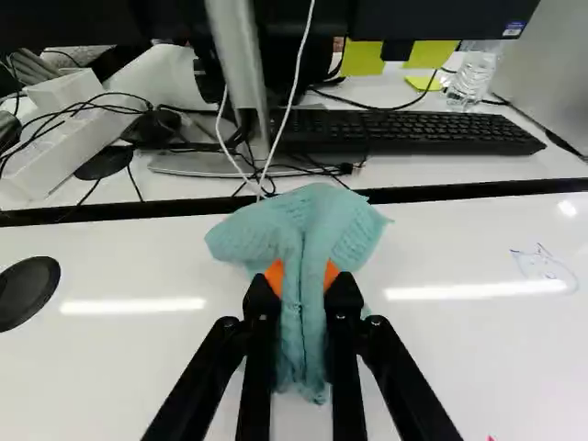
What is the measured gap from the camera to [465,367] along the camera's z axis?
18.9cm

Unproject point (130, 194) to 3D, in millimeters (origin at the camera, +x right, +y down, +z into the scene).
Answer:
(-245, -50, 311)

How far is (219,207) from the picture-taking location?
311 mm

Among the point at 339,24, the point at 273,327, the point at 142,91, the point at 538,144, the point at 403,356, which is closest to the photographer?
the point at 403,356

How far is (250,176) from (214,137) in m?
0.12

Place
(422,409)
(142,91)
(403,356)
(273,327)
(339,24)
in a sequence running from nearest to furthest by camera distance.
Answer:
1. (422,409)
2. (403,356)
3. (273,327)
4. (339,24)
5. (142,91)

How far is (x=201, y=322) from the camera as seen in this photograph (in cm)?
21.3

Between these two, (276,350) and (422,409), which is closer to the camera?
(422,409)

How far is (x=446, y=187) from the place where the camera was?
0.32m

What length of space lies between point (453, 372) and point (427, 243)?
13.4 centimetres

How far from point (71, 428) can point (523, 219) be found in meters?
0.53

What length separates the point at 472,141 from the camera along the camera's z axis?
0.34 m

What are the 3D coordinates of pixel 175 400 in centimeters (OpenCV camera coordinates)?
(-5.1, 6.9, 8.7)

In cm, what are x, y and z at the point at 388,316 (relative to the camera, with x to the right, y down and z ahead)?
(8.5, 8.7, 21.6)

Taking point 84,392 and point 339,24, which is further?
point 339,24

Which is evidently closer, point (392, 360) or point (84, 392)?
point (392, 360)

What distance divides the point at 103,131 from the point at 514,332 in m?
0.62

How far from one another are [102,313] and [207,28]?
351mm

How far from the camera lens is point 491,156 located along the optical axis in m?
0.36

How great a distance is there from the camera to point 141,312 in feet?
0.72

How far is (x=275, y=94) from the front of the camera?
0.43 meters

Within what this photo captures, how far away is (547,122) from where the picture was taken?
0.40 metres

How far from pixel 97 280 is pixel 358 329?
0.924 feet
